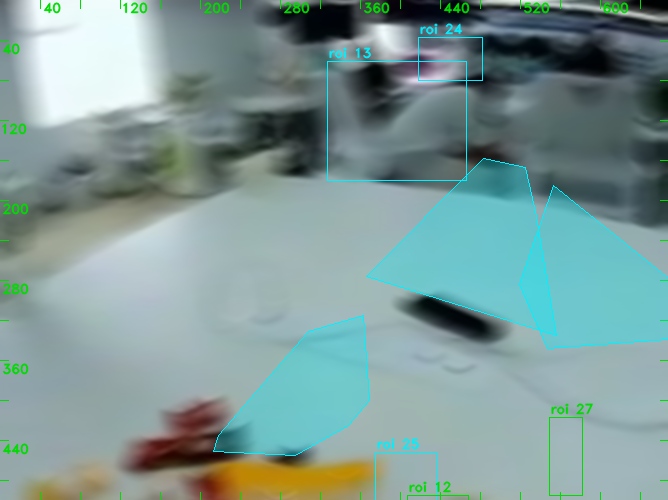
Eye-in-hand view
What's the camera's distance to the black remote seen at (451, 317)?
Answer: Roughly 19.9 in.
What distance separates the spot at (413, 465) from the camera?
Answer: Around 13.1 in.
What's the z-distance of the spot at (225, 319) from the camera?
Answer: It's 22.1 in away.
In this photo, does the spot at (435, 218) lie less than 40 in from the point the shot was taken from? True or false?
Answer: true
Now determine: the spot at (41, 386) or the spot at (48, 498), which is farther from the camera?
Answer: It's the spot at (41, 386).
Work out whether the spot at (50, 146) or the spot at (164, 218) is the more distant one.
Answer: The spot at (50, 146) is deeper.
